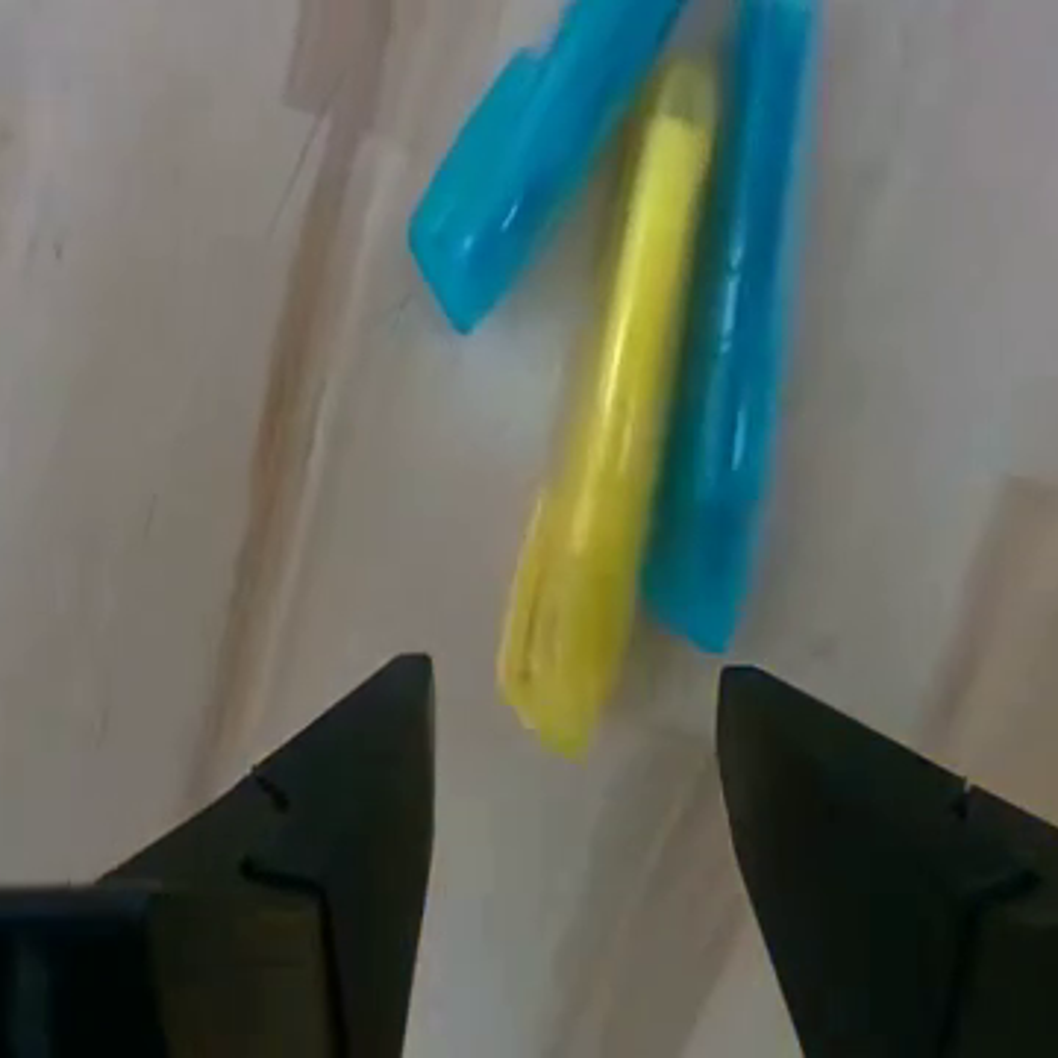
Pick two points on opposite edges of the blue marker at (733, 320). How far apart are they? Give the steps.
Actual span ~ 1.3 cm
Edge pixels: (693, 314), (786, 330)
Span in pixels = sqrt((786 - 693)**2 + (330 - 314)**2) = 94 px
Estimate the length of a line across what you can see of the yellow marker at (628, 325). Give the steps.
Actual span ~ 9.1 cm
Edge pixels: (545, 740), (681, 63)
Span in pixels = sqrt((681 - 545)**2 + (740 - 63)**2) = 691 px
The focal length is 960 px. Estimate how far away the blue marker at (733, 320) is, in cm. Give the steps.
Depth = focal length * actual span / span in pixels = 960 * 1.3 / 94 = 13.3 cm
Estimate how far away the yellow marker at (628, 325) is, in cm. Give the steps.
Depth = focal length * actual span / span in pixels = 960 * 9.1 / 691 = 12.6 cm
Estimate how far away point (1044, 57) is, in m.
0.13
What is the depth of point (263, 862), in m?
0.06
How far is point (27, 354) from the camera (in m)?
0.12
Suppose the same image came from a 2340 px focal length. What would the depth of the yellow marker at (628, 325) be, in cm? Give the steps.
Depth = focal length * actual span / span in pixels = 2340 * 9.1 / 691 = 30.8 cm
